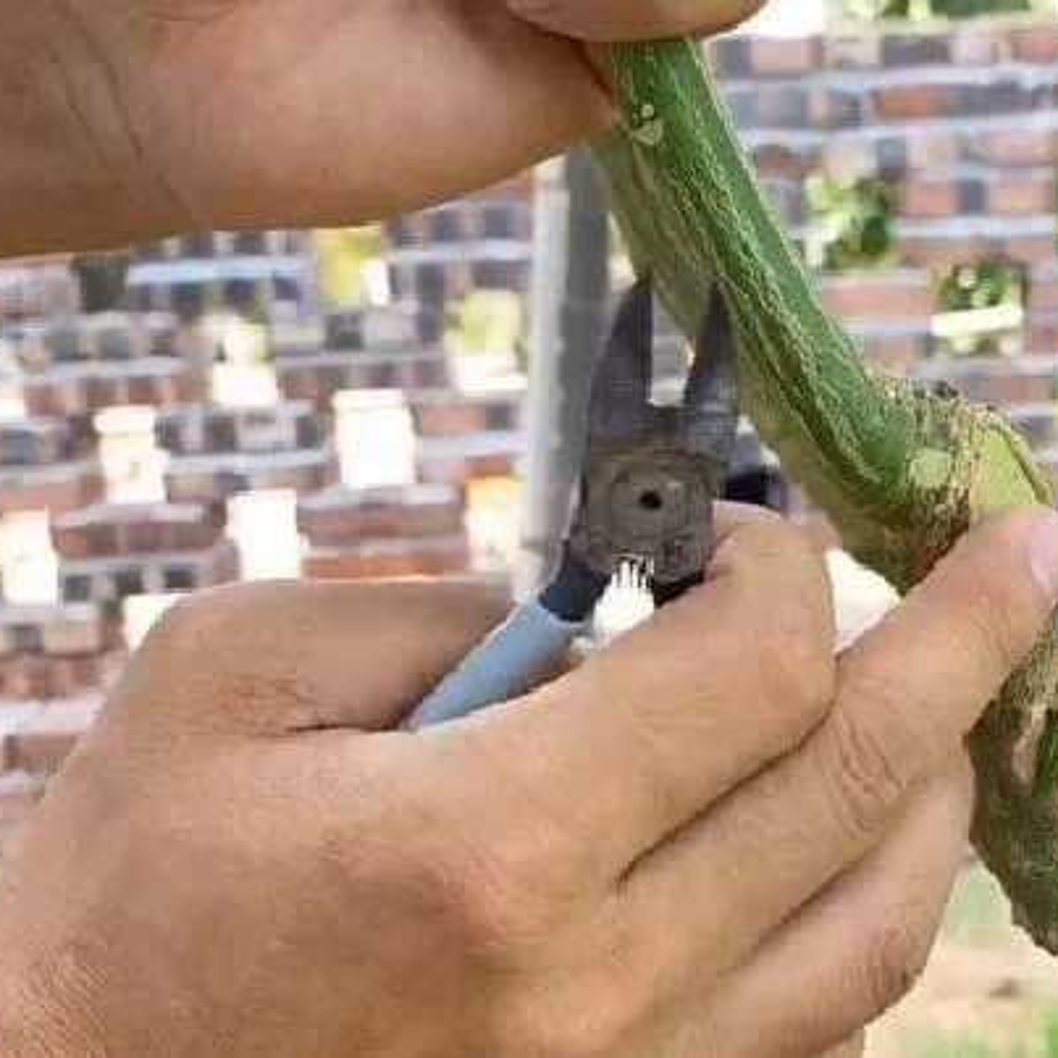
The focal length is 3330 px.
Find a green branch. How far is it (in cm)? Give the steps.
Position in the image: (794, 329)
Opposite edges: (615, 51), (946, 539)
Apparent size = √((946 − 615)² + (539 − 51)²) = 590 px
Physical size ≈ 8.0 cm
Depth = focal length × physical size ÷ apparent size = 3330 × 8.0 ÷ 590 = 45.2 cm
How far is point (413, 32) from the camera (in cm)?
47.5
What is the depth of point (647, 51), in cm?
42.1
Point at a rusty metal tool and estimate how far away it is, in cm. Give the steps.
Position in the image: (620, 502)
Opposite edges: (437, 723), (725, 308)
Apparent size = √((725 − 437)² + (723 − 308)²) = 505 px
Physical size ≈ 6.9 cm
Depth = focal length × physical size ÷ apparent size = 3330 × 6.9 ÷ 505 = 45.5 cm
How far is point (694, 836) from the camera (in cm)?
45.3
